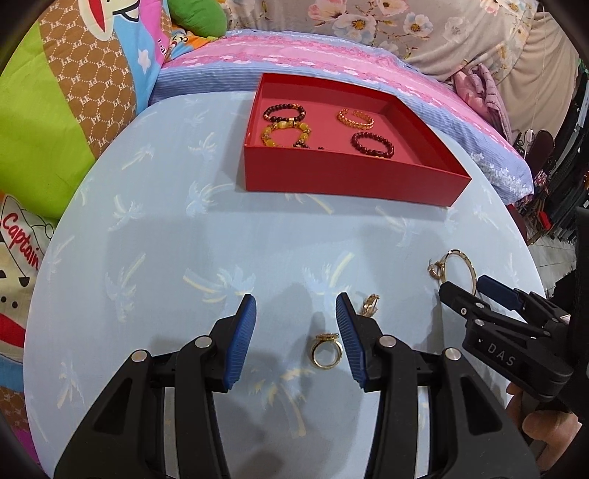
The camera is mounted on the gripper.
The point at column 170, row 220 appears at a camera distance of 17.1 centimeters.
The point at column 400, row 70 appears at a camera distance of 71.8 centimeters.
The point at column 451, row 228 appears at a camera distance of 21.3 centimeters.
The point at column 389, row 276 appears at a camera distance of 16.9 centimeters.
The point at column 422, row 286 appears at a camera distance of 16.8 centimeters.
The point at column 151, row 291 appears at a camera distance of 13.6 centimeters.
